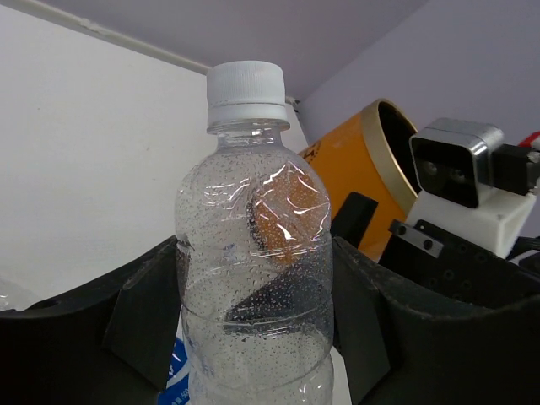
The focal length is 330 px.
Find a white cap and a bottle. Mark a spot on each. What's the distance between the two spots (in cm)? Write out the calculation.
White cap: at (245, 90), depth: about 11.6 cm
Bottle: at (254, 202), depth: about 11.1 cm
Difference across the image: about 4.0 cm
Depth difference = 11.6 - 11.1 = 0.5 cm
Total distance = sqrt(difference across the image^2 + depth difference^2) = sqrt(4.0^2 + 0.5^2) = 4.0 cm
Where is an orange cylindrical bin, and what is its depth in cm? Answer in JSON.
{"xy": [364, 158], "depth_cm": 43.3}
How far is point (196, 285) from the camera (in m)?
0.12
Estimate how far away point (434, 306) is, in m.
0.07
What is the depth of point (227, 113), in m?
0.12
